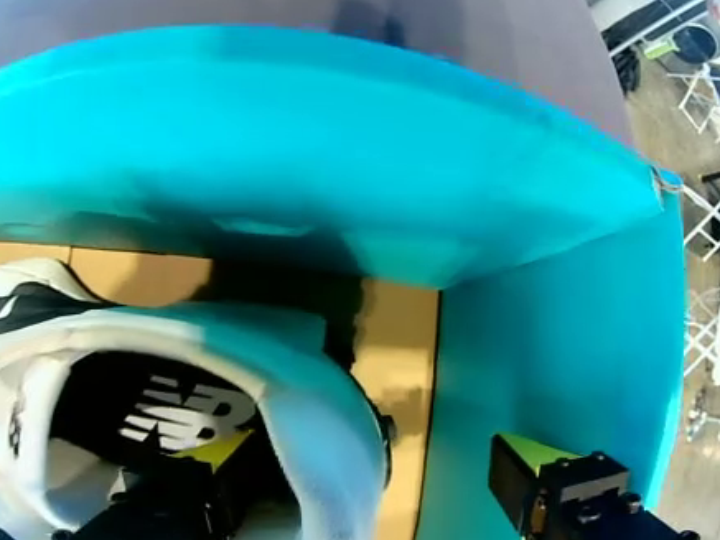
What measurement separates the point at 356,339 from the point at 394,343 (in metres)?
0.020

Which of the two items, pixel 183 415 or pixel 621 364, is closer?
pixel 621 364

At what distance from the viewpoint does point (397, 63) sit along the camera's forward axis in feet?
0.151

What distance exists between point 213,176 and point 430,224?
60mm

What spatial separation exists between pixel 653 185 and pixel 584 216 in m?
0.021

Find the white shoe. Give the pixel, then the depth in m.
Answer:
(292, 379), 0.078 m

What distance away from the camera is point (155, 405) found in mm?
111

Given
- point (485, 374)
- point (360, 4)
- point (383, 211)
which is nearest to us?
point (383, 211)

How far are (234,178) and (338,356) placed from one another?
0.377 ft

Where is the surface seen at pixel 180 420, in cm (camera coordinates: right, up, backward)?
(-6.9, -5.5, -11.1)

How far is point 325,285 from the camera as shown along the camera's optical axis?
6.90 inches

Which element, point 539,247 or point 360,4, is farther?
point 360,4

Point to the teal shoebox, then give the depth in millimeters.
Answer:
[282,148], 67 millimeters

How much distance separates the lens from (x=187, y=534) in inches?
1.91

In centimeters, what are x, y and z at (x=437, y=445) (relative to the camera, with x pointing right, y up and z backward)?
(4.1, -9.2, -16.5)

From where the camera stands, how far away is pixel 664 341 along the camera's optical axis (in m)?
0.057

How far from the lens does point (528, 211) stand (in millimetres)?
80

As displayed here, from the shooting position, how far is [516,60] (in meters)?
0.237

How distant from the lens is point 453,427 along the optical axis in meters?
0.151
